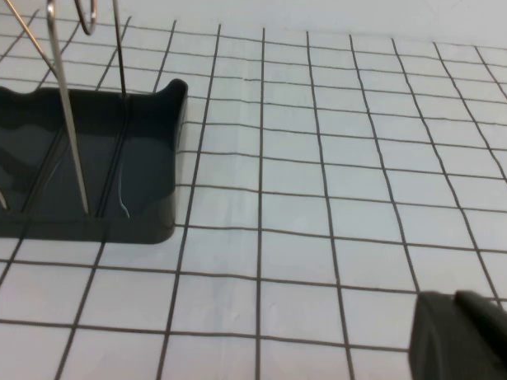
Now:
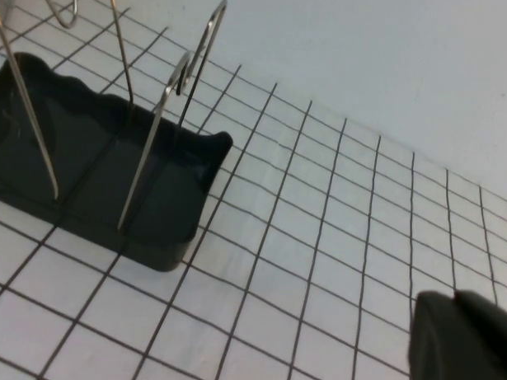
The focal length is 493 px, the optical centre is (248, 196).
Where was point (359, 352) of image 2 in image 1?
[409, 246]
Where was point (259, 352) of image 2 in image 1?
[297, 285]
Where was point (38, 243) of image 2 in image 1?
[6, 262]
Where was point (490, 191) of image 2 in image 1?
[487, 46]
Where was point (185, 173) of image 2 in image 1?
[151, 139]
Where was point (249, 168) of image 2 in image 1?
[220, 112]
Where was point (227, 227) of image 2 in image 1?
[216, 176]
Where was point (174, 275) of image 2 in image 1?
[173, 242]
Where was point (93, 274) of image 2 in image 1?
[80, 272]
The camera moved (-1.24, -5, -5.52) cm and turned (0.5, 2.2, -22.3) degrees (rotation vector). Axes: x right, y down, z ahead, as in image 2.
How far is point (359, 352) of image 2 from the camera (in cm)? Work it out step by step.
Match in image 1: (409, 246)
Lens distortion: small
With the camera's turn undone = (409, 246) rotated by (-0.5, -2.2, 22.3) degrees = (358, 303)
Parallax in y = 303 - 352 = -49 px
Pixels from centre = 303 - 196 = 107 px
Depth = (focal length * move down - pixels from centre * move ahead) / parallax = (493 * (-5) - 107 * (-5.52)) / (-49) = (-2465 - (-590.64)) / (-49) = -1874.36 / (-49) = 38.3 cm
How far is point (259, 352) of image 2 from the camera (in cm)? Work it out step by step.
Match in image 1: (297, 285)
Lens distortion: small
With the camera's turn undone = (297, 285) rotated by (-0.5, -2.2, 22.3) degrees = (240, 298)
Parallax in y = 298 - 352 = -54 px
Pixels from centre = 298 - 196 = 102 px
Depth = (focal length * move down - pixels from centre * move ahead) / parallax = (493 * (-5) - 102 * (-5.52)) / (-54) = (-2465 - (-563.04)) / (-54) = -1901.96 / (-54) = 35.2 cm
